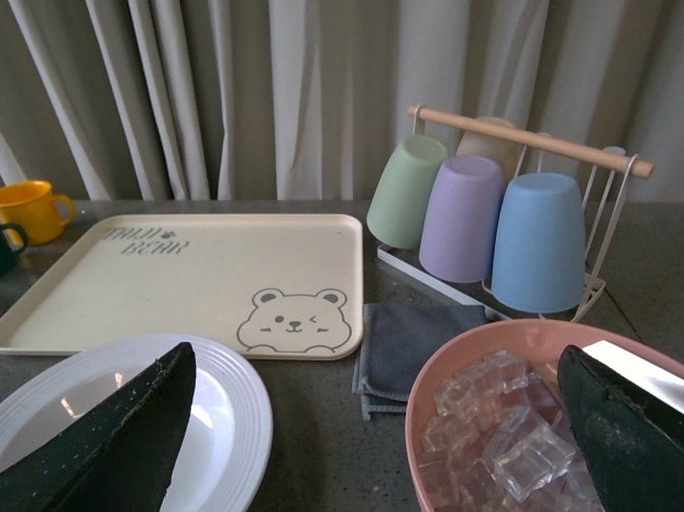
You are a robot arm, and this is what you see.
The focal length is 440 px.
**Depth to the spot at pixel 131,224, please. [centimetres]**
63.7 centimetres

**Report the point-to-point distance between the spot at pixel 255,198 and the spot at pixel 155,236. [centimetres]**
17.1 centimetres

**Farther one, the spot at pixel 354,356 or the spot at pixel 328,418?**
the spot at pixel 354,356

**Can you tell how far the spot at pixel 47,101 is from the camera, in centimetres?**
63.3 centimetres

**I want to know how far the spot at pixel 131,224 is from the spot at pixel 328,418. [centimetres]**
44.6 centimetres

**What depth does the camera see the spot at pixel 155,236 at, in centimetres?**
60.7 centimetres

**I'd like the distance from the camera to the spot at pixel 255,198. [centimetres]**
71.0 centimetres

